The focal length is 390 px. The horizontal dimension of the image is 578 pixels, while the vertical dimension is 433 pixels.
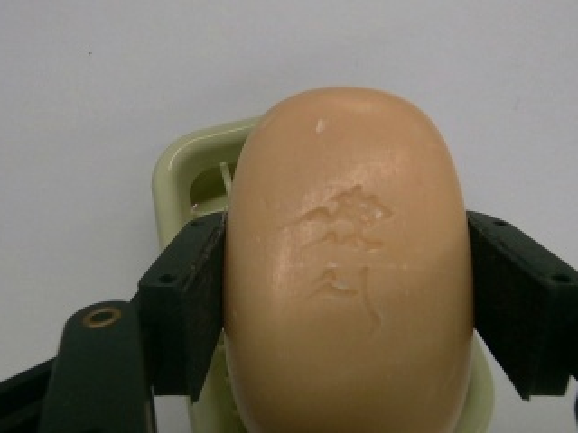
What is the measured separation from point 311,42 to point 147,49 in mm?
84

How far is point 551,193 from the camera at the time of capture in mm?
165

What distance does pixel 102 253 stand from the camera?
0.161 m

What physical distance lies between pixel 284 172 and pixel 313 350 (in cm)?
3.5

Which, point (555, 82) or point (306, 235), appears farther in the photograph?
point (555, 82)

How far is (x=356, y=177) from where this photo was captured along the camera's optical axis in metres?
0.077

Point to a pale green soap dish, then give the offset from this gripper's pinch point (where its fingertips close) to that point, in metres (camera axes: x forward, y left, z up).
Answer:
[190,177], offset (0.030, 0.049, 0.022)

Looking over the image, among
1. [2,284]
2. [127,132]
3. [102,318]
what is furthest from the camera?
[127,132]

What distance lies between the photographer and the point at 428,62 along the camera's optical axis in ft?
0.636

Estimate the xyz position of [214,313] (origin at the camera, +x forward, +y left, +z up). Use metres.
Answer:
(0.082, 0.016, -0.020)

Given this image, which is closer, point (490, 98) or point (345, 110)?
point (345, 110)

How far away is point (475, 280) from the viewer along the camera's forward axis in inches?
3.39

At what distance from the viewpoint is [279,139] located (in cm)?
8.4

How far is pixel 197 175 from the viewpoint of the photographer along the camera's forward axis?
14.6 centimetres

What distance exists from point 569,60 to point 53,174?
254 mm

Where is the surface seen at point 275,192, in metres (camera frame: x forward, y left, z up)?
(0.078, 0.003, 0.005)

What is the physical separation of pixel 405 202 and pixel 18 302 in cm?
15.4

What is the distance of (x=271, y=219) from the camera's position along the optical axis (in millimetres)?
77
